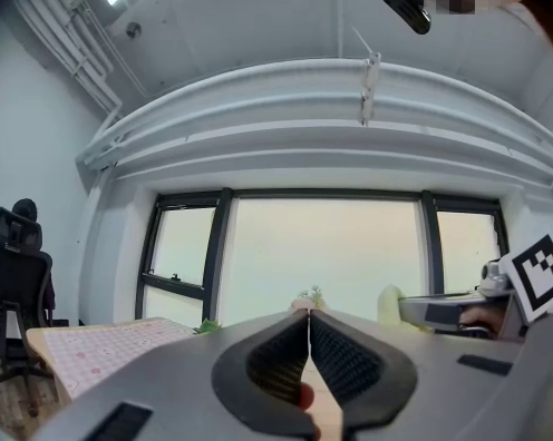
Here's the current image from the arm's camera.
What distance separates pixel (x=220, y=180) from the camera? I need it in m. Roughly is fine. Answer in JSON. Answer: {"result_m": 1.38}
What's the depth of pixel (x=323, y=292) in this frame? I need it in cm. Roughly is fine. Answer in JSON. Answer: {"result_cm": 109}
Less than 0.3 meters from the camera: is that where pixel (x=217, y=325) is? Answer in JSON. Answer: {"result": false}
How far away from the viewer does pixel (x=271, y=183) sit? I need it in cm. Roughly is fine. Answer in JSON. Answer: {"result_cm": 133}
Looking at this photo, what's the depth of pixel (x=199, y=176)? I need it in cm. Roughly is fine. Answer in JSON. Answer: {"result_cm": 134}
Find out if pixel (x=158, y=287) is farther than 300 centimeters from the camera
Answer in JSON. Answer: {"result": false}
